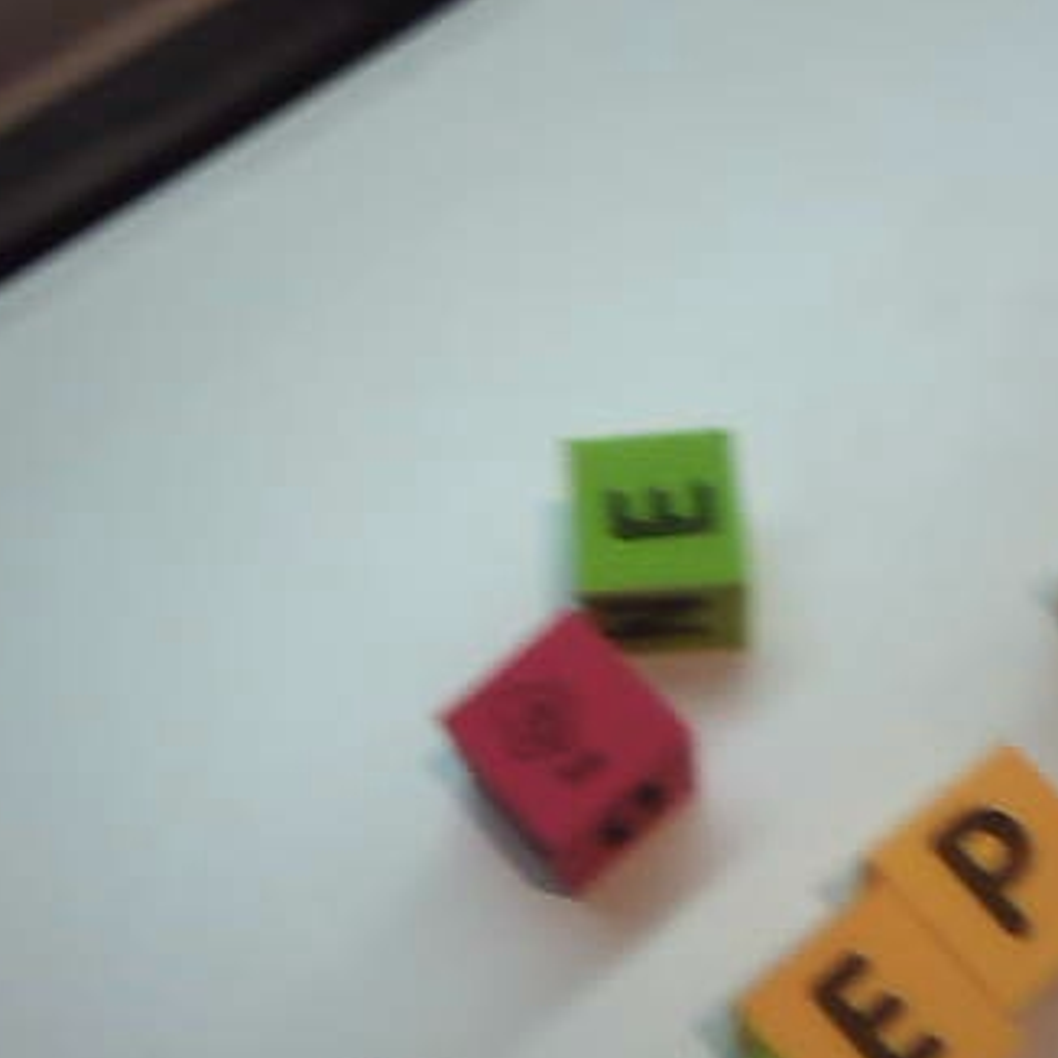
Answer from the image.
Of the yellow block at (x=997, y=864) and the green block at (x=653, y=498), the one sitting further away is the green block.
Measured across, the green block at (x=653, y=498) comes to 4.9 cm.
In reality, the cube at (x=566, y=735) is 5.1 cm wide.
